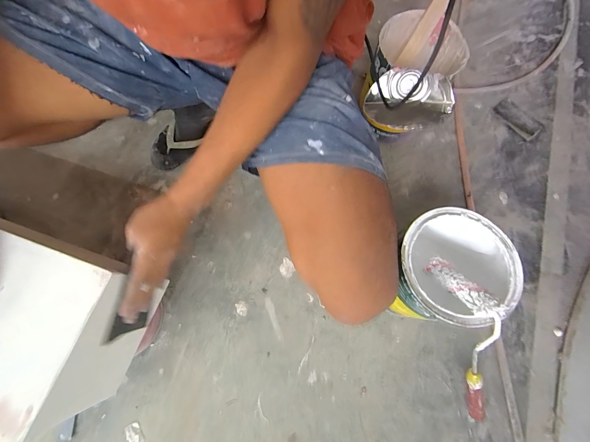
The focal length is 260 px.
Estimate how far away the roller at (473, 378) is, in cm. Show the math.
Endpoints: (433, 257), (482, 420)
Actual size ~ 26.9 cm
Size in the image = sqrt((482 - 433)**2 + (420 - 257)**2) = 170 px
Depth = focal length * actual size / size in the image = 260 * 26.9 / 170 = 41.1 cm
